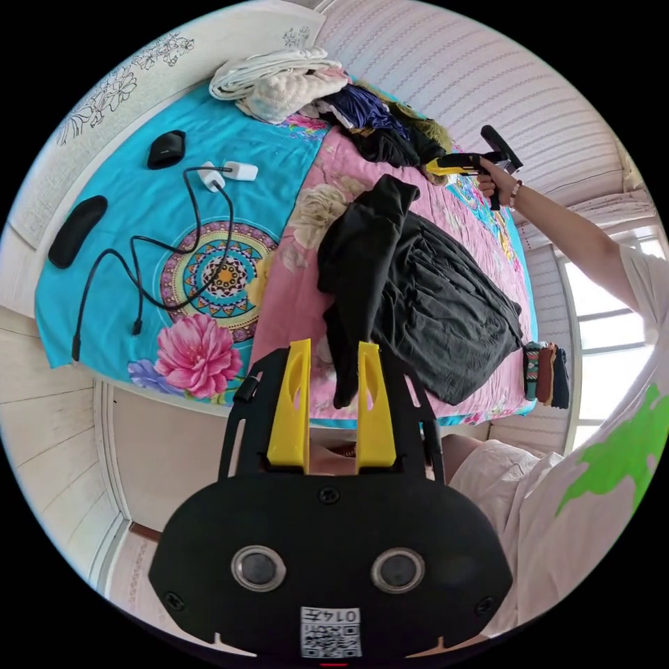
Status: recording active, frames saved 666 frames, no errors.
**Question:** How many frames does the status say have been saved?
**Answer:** The status says 666 frames have been saved.

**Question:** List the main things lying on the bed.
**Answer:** Dark clothes, white fabric, cables, white plugs, two black objects

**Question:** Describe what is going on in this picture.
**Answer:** A fisheye view looks past a black gripper with yellow fingers at a bed with a bright floral cover. Black clothing, a pile of other fabrics and some cables lie on the bed. A person on the right is holding a second black and yellow gripper near the pile of clothes.

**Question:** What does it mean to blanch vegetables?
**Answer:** Boil them briefly, then cool in ice water

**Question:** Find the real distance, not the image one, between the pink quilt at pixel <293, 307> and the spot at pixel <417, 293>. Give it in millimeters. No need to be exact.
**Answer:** 293

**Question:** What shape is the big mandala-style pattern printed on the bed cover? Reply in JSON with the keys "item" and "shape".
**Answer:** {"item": "mandala-style pattern", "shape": "round"}

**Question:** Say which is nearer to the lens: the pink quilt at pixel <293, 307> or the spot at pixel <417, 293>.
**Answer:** pink quilt

